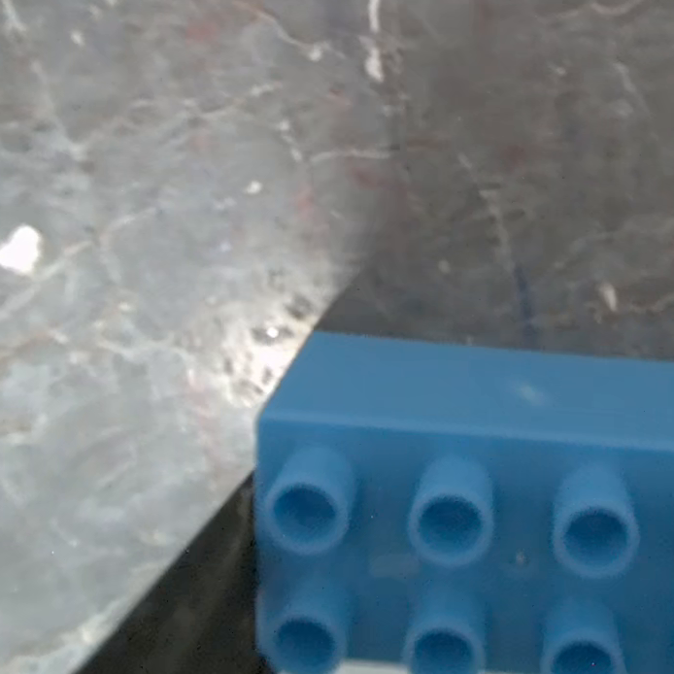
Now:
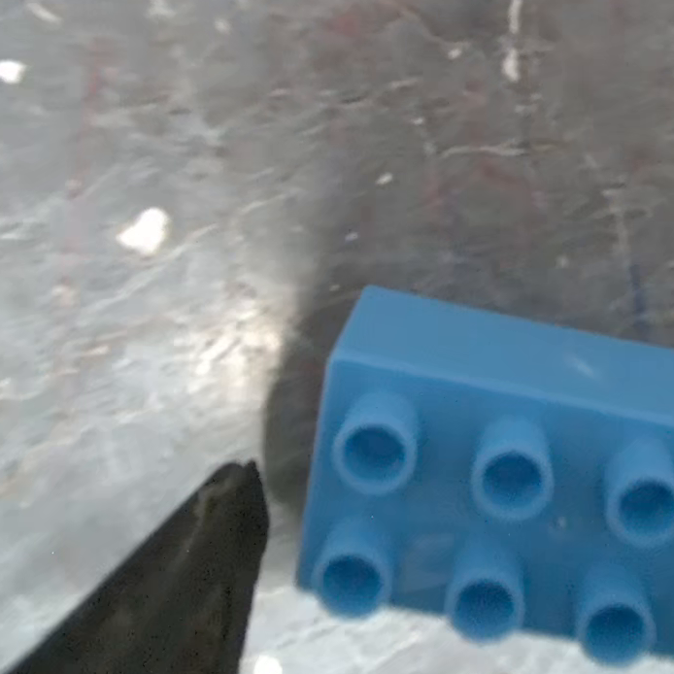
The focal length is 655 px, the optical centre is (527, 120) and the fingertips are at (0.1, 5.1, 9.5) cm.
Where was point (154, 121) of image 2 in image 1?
[19, 139]
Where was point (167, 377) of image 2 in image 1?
[53, 397]
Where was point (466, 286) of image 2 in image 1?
[346, 297]
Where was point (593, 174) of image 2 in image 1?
[469, 174]
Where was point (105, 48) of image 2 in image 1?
out of view
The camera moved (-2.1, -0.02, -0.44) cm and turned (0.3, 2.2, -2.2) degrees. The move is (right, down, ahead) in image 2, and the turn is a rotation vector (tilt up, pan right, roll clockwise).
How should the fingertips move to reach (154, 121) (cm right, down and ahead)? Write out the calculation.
Match in image 1: (19, 139)
Lens distortion: small
Corrected for the turn = (19, 139) rotated by (-0.3, -2.2, 2.2) degrees = (-23, 122)
Disparity in x = -23 − 154 = -177 px
Pixels from centre = -23 − 527 = -550 px
Depth = (focal length × move right − pixels from centre × move ahead) / disparity = (655 × (-2.1) − (-550) × (-0.44)) / (-177) = (-1375.5 − 242) / (-177) = -1617.5 / (-177) = 9.1 cm
Right of the camera = (x − centre x) × depth / focal length = (154 − 527) × 9.1 / 655 = -5.2 cm
Down from the camera = (y − centre y) × depth / focal length = (121 − 120) × 9.1 / 655 = 0.0 cm
From the fingertips = (right, down, depth) − fingertips = (-5.2, 0.0, 9.1) − (0.1, 5.1, 9.5) = (-5.3, -5.1, -0.4) cm
Would closing now pinch that exact spot? no
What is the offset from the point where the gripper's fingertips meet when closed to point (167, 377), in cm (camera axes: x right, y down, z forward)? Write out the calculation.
Match in image 1: (53, 397)
Lens distortion: small
Corrected for the turn = (53, 397) rotated by (-0.3, -2.2, 2.2) degrees = (2, 390)
Disparity in x = 2 − 167 = -165 px
Pixels from centre = 2 − 527 = -525 px
Depth = (focal length × move right − pixels from centre × move ahead) / disparity = (655 × (-2.1) − (-525) × (-0.44)) / (-165) = (-1375.5 − 231) / (-165) = -1606.5 / (-165) = 9.7 cm
Right of the camera ≈ -5.4 cm
Down from the camera ≈ 3.6 cm
From the fingertips = (right, down, depth) − fingertips = (-5.4, 3.6, 9.7) − (0.1, 5.1, 9.5) = (-5.5, -1.5, 0.2) cm
Would closing now pinch that exact spot? no
